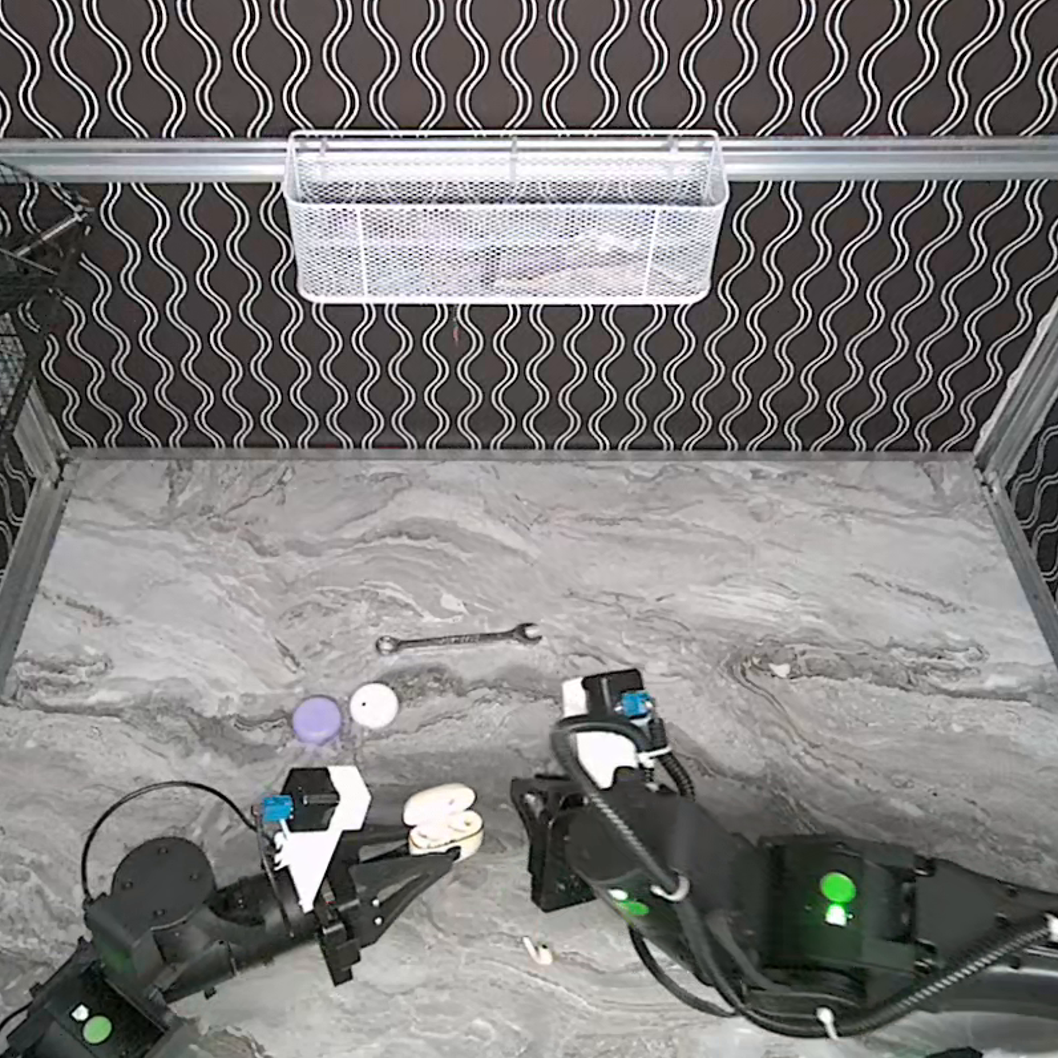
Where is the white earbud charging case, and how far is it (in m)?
(366, 697), 1.004 m
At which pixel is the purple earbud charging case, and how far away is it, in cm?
(318, 719), 98.2 cm
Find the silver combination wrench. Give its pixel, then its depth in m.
(524, 632), 1.061 m
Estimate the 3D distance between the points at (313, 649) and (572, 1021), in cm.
44.9
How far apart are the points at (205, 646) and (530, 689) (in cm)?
35.0
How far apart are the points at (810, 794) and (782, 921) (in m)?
0.477
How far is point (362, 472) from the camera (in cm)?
121.0
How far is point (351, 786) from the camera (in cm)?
63.0
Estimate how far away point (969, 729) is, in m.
0.999
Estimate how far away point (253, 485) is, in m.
1.201
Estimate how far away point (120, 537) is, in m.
1.150
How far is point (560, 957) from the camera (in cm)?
85.8
